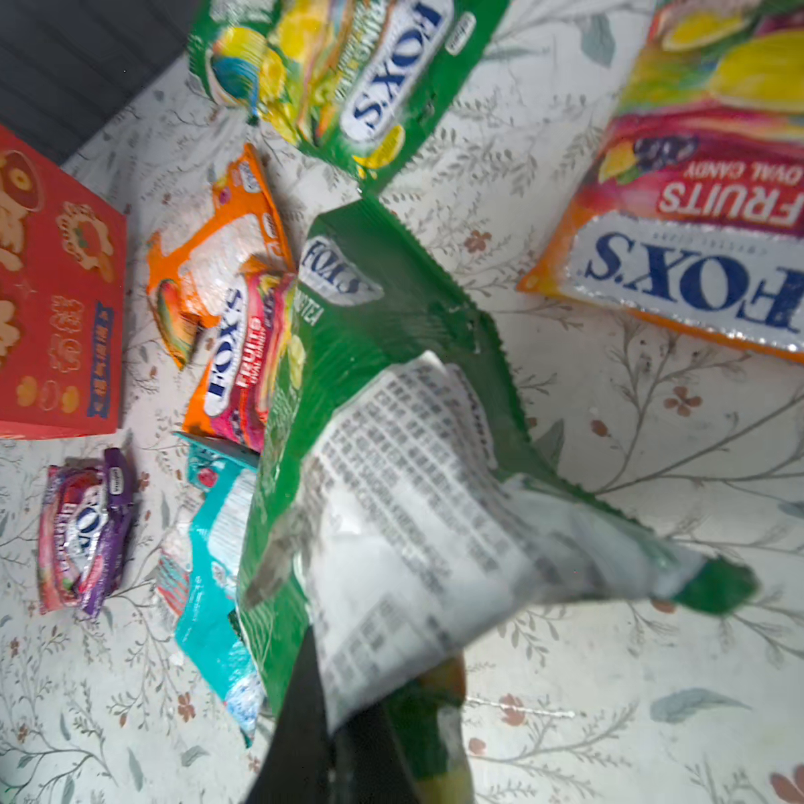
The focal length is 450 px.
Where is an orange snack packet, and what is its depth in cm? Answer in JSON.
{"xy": [194, 272], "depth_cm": 34.8}
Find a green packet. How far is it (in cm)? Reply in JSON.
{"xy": [355, 71], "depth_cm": 28.7}
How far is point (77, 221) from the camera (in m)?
0.433
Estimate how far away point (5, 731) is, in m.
0.459
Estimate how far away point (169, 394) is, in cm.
40.4
